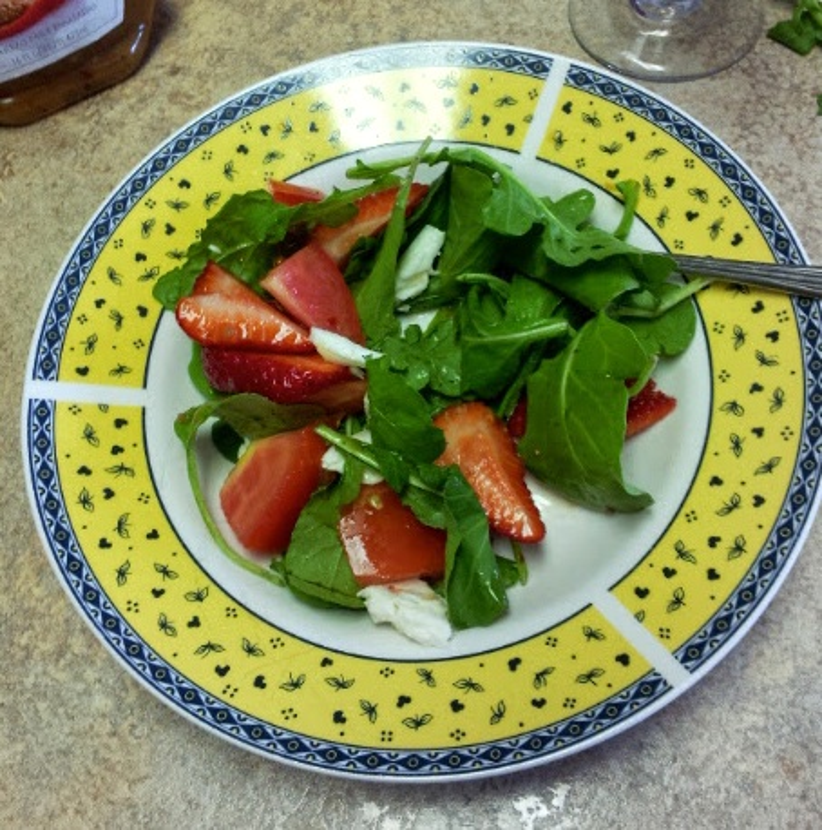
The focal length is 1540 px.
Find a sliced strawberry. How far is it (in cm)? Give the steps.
Pixel: (285, 377)
Endpoints: (203, 363), (364, 392)
Size in the image = sqrt((364 - 203)^2 + (392 - 363)^2) = 164 px
True size: about 5.2 cm
Depth = focal length * true size / size in the image = 1540 * 5.2 / 164 = 48.8 cm
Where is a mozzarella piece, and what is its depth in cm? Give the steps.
Pixel: (410, 611)
Endpoints: (363, 589), (451, 631)
Size in the image = sqrt((451 - 363)^2 + (631 - 589)^2) = 98 px
True size: about 2.9 cm
Depth = focal length * true size / size in the image = 1540 * 2.9 / 98 = 45.6 cm
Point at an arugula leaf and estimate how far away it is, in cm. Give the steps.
Pixel: (254, 236)
Endpoints: (154, 285), (393, 176)
Size in the image = sqrt((393 - 154)^2 + (285 - 176)^2) = 263 px
True size: about 8.5 cm
Depth = focal length * true size / size in the image = 1540 * 8.5 / 263 = 49.8 cm
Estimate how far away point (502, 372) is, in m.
0.482
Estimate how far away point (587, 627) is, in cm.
43.9
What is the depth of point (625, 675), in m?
0.428
